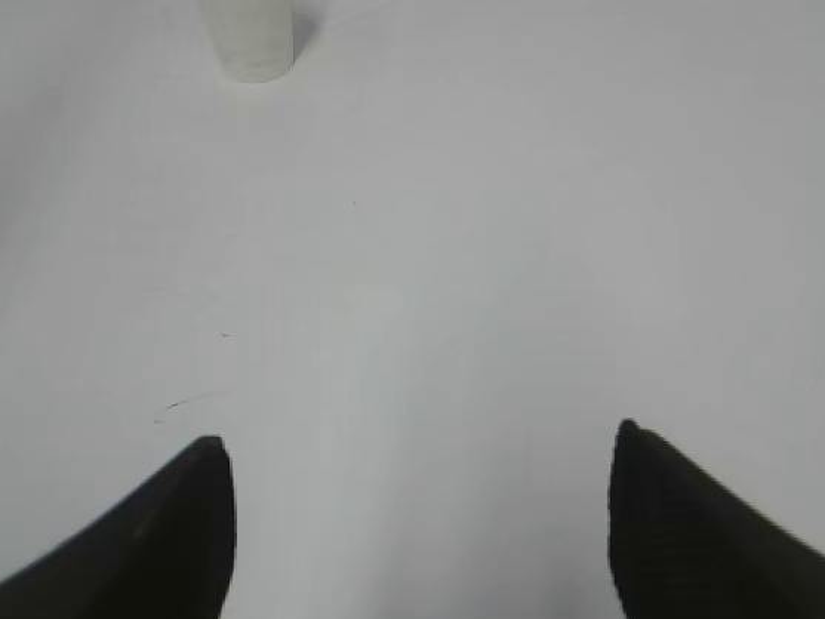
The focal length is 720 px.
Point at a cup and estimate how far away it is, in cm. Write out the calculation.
Position in the image: (252, 37)
Opposite edges: (212, 41), (294, 41)
Span in pixels = 294 - 212 = 82 px
True span ≈ 5.4 cm
Distance = focal length · true span / span in pixels = 720 · 5.4 / 82 = 47.4 cm
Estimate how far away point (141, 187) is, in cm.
44.1
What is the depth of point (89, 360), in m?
0.37
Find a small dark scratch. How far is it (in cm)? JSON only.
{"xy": [190, 402], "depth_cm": 35.3}
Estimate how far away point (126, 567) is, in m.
0.08
